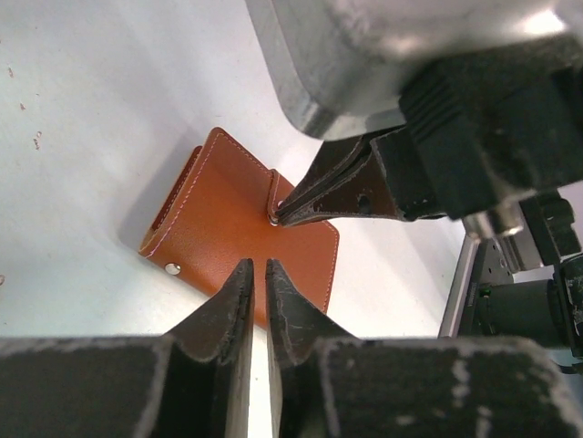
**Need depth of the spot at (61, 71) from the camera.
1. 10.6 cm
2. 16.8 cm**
2

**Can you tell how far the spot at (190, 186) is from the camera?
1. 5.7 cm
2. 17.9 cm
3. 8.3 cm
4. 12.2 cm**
2

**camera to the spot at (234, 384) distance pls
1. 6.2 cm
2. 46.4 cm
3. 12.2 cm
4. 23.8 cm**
1

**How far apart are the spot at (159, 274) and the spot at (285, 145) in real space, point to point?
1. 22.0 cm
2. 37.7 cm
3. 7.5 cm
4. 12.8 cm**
4

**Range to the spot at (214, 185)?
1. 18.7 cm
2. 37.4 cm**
1

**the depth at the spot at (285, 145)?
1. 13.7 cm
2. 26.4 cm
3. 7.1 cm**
2

